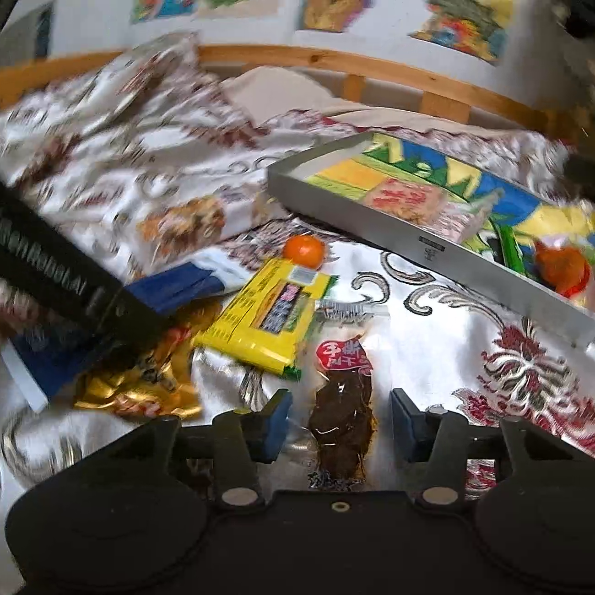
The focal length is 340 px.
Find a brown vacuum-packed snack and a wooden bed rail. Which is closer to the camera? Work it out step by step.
Brown vacuum-packed snack: pixel (344, 412), depth ~ 13.6 cm
Wooden bed rail: pixel (337, 60), depth ~ 65.7 cm
Depths: 13.6 < 65.7
Closer to the camera: brown vacuum-packed snack
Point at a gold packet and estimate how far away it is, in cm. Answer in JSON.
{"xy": [139, 389], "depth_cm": 14.5}
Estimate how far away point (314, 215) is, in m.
0.326
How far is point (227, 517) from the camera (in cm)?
5.0
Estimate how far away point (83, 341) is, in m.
0.126
